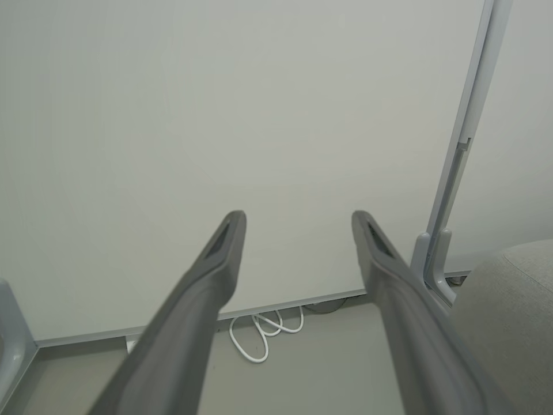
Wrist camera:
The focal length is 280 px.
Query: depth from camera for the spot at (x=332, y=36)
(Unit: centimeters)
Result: 49.0
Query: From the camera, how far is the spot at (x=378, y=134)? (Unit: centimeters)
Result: 58.5
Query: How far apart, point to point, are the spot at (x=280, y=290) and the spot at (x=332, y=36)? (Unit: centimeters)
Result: 56.8
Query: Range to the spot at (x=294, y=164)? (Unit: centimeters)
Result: 57.6
